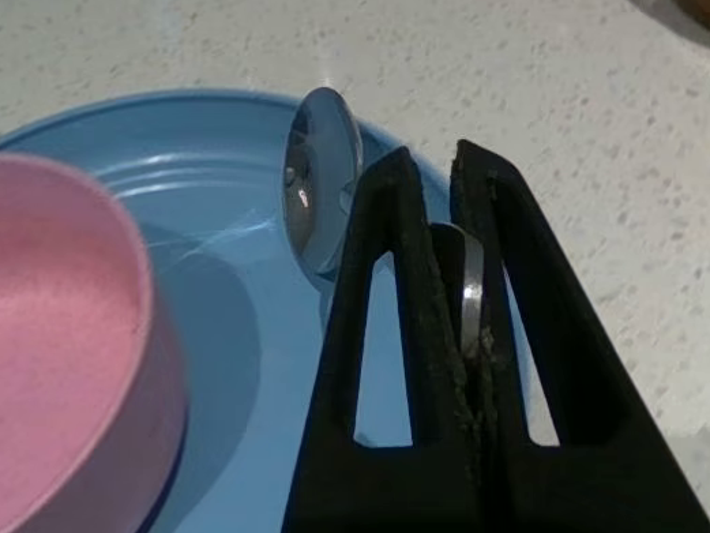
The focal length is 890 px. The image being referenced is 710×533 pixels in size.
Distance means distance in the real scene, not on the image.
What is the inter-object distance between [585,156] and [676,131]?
0.034m

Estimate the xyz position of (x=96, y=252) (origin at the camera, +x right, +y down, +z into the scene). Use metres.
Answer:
(-0.072, -0.004, 0.245)

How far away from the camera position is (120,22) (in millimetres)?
360

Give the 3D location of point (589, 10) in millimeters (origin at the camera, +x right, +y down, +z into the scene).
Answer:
(90, -99, 335)

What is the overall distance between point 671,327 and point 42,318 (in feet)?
0.595

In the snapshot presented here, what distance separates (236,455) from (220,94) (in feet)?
0.380

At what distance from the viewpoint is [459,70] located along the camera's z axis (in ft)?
1.051

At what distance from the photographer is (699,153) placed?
0.290 meters

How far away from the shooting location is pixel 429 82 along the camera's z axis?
0.319 meters

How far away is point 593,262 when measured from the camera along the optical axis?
269 mm

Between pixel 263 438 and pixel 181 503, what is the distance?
0.088 ft

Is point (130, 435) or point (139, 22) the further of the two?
point (139, 22)

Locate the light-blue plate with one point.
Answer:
(228, 172)

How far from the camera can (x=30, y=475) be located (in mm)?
232

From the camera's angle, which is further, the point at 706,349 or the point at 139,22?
the point at 139,22

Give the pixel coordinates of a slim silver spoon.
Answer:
(320,176)

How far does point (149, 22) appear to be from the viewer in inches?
14.08

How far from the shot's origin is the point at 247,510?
0.758 feet
